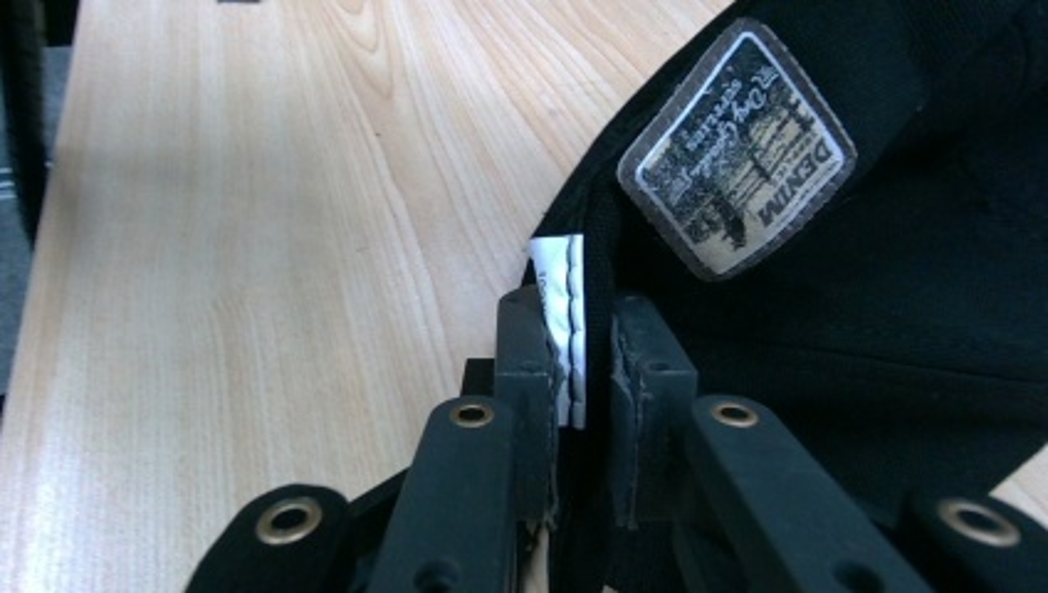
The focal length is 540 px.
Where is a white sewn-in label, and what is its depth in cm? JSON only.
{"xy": [554, 250], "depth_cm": 8.9}
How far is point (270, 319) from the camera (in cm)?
16.3
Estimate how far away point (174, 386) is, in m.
0.15
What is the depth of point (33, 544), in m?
0.12
